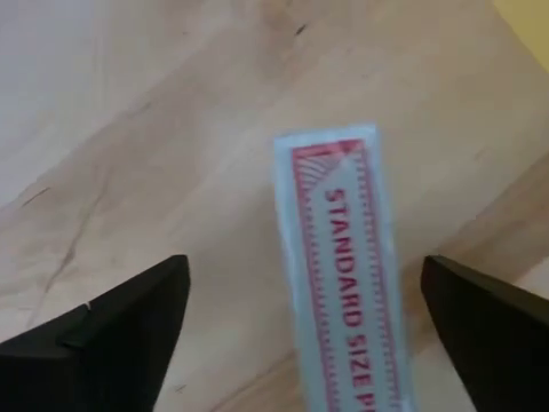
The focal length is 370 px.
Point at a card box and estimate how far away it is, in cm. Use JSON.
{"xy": [343, 263], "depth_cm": 12.8}
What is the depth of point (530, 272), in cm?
12.6
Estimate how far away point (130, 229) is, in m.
0.129
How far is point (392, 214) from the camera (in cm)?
12.7
